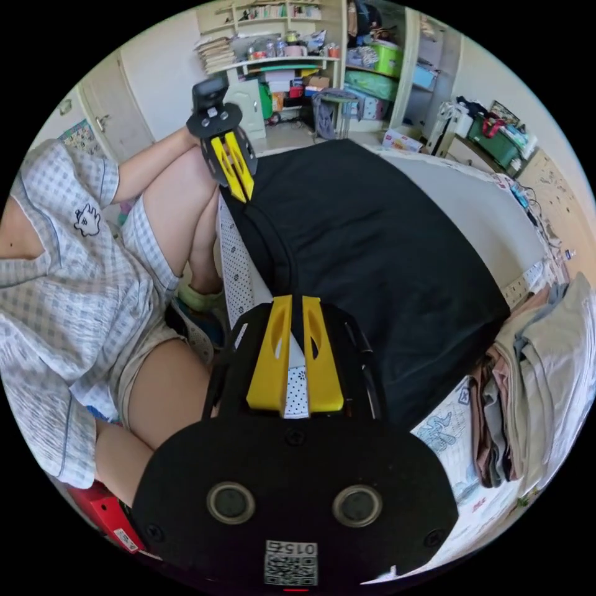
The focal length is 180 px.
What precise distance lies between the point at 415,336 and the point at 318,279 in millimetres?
256

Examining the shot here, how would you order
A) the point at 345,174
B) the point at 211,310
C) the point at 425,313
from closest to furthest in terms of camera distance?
the point at 425,313 → the point at 345,174 → the point at 211,310

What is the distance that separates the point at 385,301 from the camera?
368 mm

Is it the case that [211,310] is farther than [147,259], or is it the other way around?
[211,310]

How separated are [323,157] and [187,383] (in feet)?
2.919

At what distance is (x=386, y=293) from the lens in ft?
1.223

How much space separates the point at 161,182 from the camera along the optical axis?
38.3cm

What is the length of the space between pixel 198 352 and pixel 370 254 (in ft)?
2.363

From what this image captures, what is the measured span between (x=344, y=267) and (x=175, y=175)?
62.1 cm

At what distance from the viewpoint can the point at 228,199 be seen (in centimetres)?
49.0

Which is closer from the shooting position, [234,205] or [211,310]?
[234,205]

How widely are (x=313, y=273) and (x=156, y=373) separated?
0.527 meters

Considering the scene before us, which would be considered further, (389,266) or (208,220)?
(208,220)

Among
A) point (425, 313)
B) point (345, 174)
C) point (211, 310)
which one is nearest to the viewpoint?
point (425, 313)

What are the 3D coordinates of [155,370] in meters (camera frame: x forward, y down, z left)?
(0.396, 0.197, 0.431)

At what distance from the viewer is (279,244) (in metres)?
0.412

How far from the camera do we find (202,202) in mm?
524

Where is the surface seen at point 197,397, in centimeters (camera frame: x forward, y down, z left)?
(37.1, 24.0, 26.7)

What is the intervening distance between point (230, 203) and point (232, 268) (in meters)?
0.243

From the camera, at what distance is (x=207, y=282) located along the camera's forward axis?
0.849 m

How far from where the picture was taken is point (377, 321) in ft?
1.170

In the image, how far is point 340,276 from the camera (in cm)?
39.0

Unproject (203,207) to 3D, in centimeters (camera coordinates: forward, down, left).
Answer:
(54.3, -36.0, 36.1)
